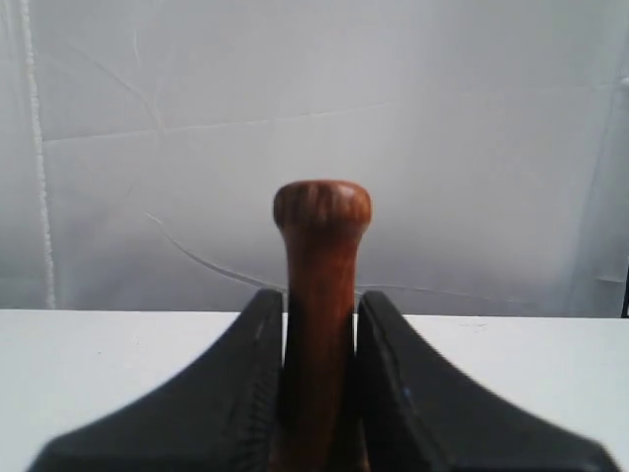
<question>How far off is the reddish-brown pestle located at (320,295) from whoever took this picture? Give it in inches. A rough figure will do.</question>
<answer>4 inches</answer>
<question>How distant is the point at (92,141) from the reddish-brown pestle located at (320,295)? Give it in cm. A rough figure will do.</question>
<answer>45 centimeters</answer>
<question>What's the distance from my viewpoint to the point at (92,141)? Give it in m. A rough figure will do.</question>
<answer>0.48 meters</answer>
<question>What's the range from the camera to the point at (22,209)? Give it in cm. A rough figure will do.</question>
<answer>50 centimeters</answer>
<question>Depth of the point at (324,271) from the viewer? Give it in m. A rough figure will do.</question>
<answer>0.11 meters</answer>
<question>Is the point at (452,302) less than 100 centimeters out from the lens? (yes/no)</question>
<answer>yes</answer>
